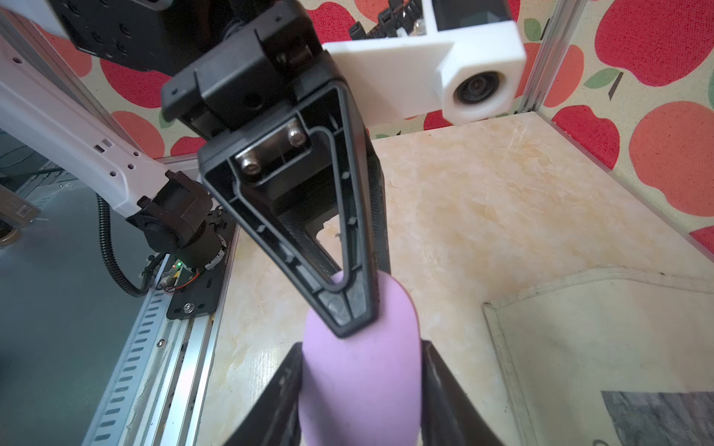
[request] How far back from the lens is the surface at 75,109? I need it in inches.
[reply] 10.3 in.
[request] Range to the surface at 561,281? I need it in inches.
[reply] 10.5 in.
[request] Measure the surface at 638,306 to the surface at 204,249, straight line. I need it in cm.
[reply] 52.6 cm.
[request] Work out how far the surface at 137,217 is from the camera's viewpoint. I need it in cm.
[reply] 31.6 cm.
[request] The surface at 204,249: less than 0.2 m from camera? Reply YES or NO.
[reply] NO.
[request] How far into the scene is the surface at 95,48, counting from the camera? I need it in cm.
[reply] 12.3 cm.
